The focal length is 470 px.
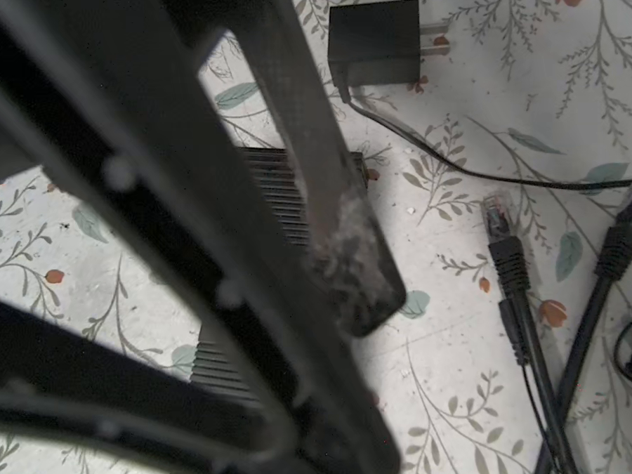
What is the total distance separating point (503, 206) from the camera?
22.6 cm

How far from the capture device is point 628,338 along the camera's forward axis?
20.5cm

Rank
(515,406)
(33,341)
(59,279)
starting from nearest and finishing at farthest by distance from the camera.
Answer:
(33,341) < (515,406) < (59,279)

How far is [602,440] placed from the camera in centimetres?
19.8

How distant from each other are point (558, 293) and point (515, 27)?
138 millimetres

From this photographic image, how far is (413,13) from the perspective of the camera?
0.237 meters

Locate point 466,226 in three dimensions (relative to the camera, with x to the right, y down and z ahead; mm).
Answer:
(74, -6, 231)

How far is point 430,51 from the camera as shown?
0.850 ft

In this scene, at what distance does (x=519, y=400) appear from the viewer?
8.19 inches

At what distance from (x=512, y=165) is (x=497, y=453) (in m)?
0.124

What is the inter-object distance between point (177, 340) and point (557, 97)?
0.227 metres

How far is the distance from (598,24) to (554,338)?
15.9 cm

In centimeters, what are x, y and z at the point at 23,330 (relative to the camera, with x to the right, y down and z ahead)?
(-3.7, 1.1, 6.3)

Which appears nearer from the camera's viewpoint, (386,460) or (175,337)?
(386,460)

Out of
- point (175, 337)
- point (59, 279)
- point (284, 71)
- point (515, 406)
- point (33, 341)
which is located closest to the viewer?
point (33, 341)

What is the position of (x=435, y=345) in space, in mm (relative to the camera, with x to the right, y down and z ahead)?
(55, 45, 220)

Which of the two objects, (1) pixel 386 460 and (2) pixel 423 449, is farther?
(2) pixel 423 449

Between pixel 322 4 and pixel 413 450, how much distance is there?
0.768 ft

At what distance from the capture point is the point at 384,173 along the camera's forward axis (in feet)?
0.808

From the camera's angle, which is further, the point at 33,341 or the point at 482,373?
the point at 482,373

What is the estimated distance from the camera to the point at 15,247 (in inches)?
10.95

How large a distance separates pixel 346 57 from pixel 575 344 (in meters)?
0.165

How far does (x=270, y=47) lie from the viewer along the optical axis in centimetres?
8.4
